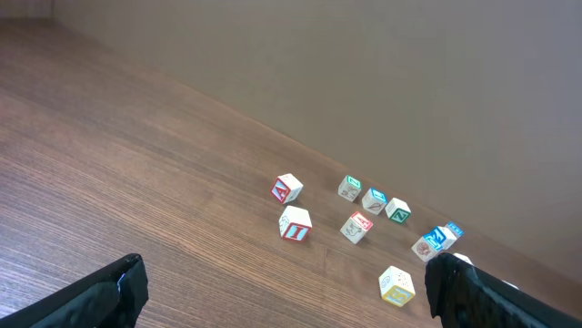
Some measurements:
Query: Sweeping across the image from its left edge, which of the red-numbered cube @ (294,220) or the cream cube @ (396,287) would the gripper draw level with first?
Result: the red-numbered cube
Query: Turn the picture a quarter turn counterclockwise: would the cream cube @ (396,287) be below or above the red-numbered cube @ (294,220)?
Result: above
